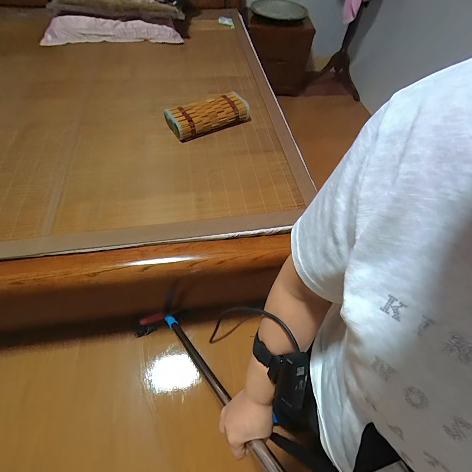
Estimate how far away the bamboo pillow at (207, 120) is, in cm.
113.5
